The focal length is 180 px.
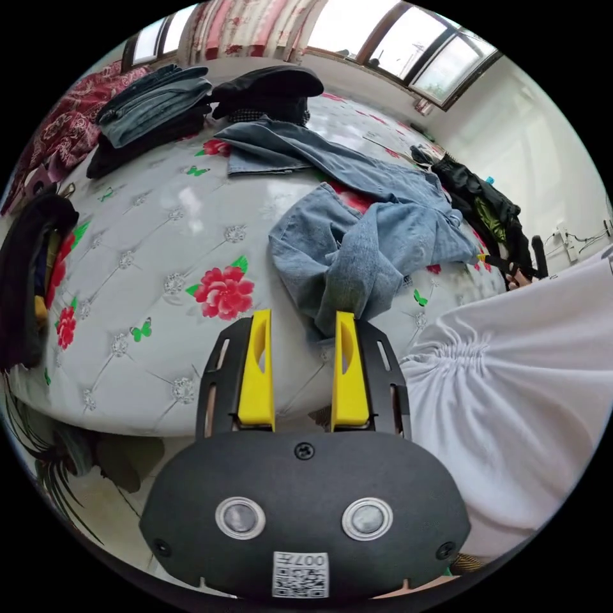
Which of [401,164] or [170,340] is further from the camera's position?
[401,164]

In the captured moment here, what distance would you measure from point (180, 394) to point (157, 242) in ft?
1.244

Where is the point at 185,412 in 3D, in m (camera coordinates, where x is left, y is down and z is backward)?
(0.248, 0.199, -0.272)

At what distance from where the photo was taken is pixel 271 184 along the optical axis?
49.0 cm

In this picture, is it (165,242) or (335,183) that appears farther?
(335,183)

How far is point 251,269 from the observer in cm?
39.7

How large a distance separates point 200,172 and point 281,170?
0.956 feet

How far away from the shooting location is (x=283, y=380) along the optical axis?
13.73 inches

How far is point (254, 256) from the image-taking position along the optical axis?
0.408 m

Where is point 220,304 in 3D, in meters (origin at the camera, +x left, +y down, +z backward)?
(0.191, -0.016, -0.355)

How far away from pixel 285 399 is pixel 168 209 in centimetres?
60.5

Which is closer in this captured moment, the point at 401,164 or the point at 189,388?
the point at 189,388

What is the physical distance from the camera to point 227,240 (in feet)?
1.316

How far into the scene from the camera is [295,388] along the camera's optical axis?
13.84 inches

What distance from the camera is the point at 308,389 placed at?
35.7 centimetres

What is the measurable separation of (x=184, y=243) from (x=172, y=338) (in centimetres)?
23.8

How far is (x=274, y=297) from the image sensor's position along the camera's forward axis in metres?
0.391

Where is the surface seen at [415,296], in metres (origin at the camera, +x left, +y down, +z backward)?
(-0.337, -0.051, -0.509)

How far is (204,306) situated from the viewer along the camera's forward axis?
0.344 m

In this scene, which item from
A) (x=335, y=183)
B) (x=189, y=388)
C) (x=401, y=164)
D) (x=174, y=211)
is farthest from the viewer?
(x=401, y=164)

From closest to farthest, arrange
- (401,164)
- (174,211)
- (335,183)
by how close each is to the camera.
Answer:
1. (174,211)
2. (335,183)
3. (401,164)

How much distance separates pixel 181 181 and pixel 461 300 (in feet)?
3.816

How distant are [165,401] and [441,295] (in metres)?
0.867
